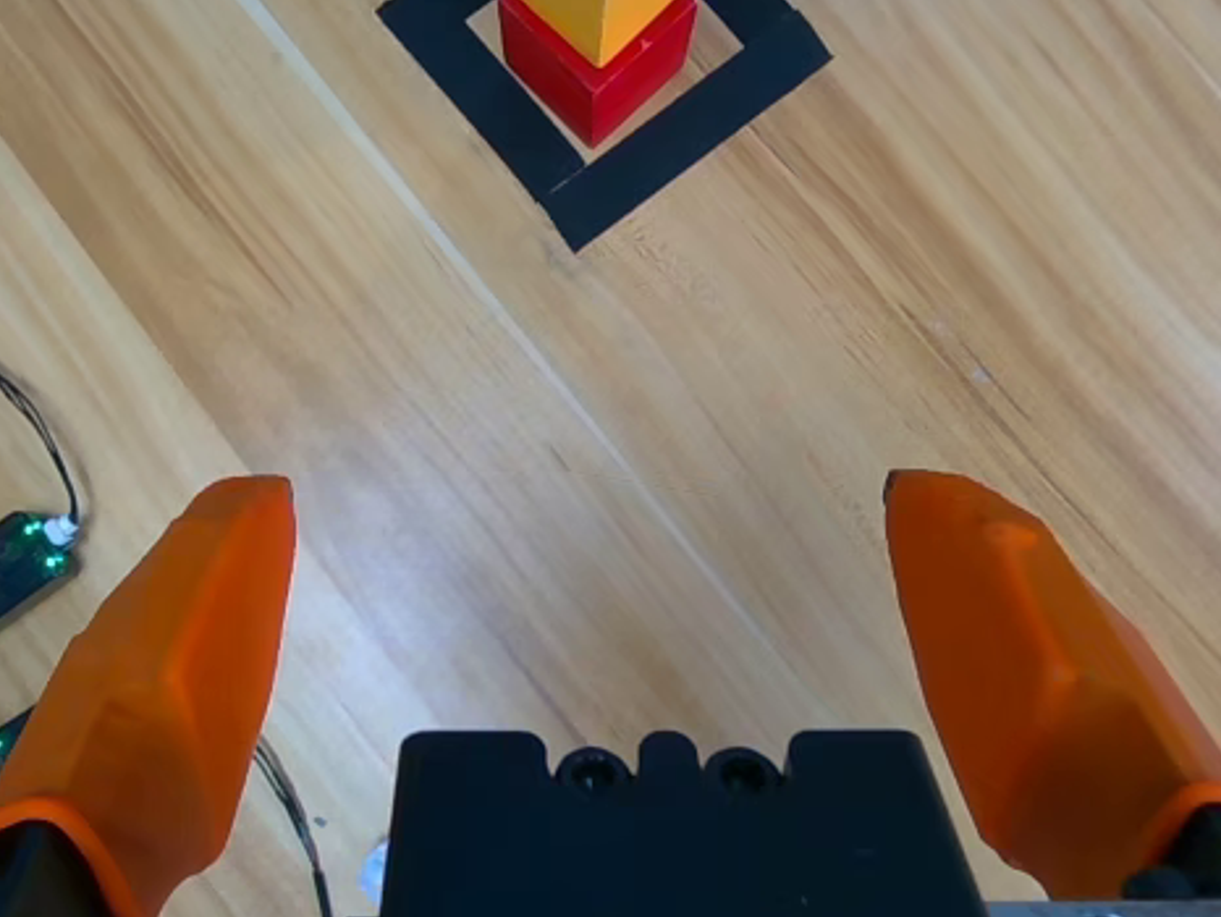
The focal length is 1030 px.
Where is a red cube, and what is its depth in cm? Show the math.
Position in the image: (593, 100)
Opposite edges: (512, 68), (679, 68)
Apparent size = 679 - 512 = 167 px
Physical size ≈ 5.1 cm
Distance = focal length * physical size / apparent size = 1030 * 5.1 / 167 = 31.5 cm
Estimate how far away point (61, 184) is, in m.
0.322
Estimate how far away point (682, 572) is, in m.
0.307
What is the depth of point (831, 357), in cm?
31.1
